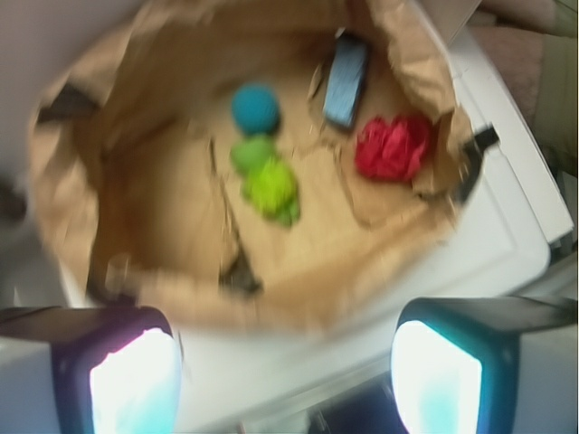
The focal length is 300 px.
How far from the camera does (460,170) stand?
0.444ft

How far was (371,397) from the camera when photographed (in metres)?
0.229

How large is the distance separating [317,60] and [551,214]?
25.0 cm

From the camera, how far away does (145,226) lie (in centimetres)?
26.3

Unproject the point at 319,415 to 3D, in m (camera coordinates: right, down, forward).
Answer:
(0.035, 0.153, 0.228)

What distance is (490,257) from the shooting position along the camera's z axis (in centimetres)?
24.3

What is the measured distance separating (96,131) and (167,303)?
0.549 ft

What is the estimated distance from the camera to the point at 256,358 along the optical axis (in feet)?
0.823

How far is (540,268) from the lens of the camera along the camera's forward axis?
0.780 feet

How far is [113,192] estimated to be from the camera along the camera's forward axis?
0.257 metres

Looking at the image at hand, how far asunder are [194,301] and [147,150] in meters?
0.185

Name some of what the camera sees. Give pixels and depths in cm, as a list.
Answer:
- whole crumpled brown paper bag (81,217): 16.0 cm

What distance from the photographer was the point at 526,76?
0.369m

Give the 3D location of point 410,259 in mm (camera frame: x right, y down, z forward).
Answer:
(61, 17, 132)

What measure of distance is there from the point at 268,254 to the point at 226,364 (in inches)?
3.98
